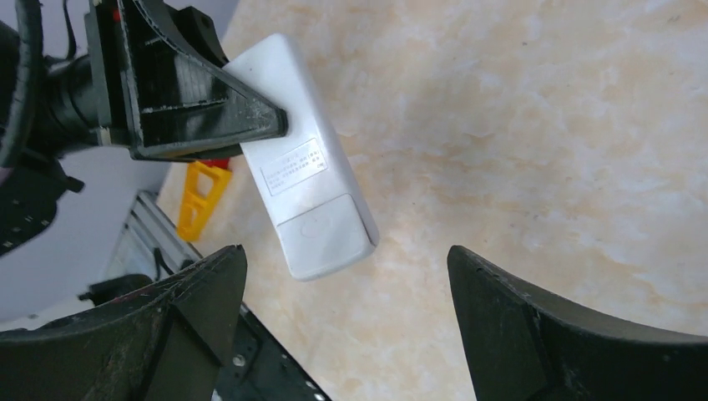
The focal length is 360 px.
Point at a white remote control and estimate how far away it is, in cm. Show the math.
Position in the image: (298, 163)
Opposite edges: (253, 46), (340, 268)
Span in pixels = √((340 - 253)² + (268 - 46)²) = 238 px
True span ≈ 13.0 cm
Depth = focal length · true span / span in pixels = 360 · 13.0 / 238 = 19.7 cm
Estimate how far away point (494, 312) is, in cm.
10.0
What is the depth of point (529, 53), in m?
0.316
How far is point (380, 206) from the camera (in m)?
0.379
